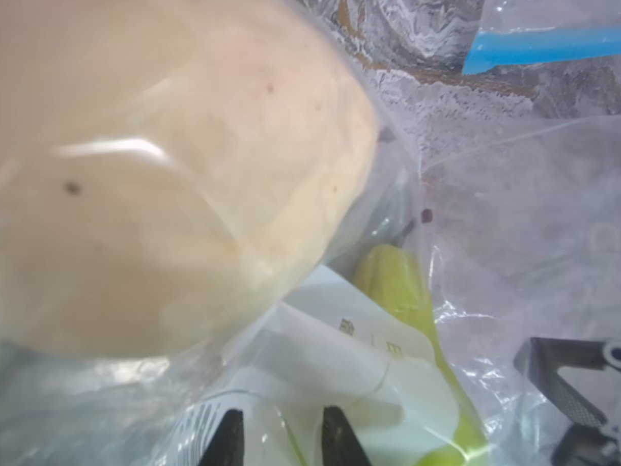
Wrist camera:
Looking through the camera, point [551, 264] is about 22.8cm away.
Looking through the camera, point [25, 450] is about 10.4cm away.
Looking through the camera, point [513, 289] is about 21.4cm away.
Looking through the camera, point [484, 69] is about 14.8cm away.
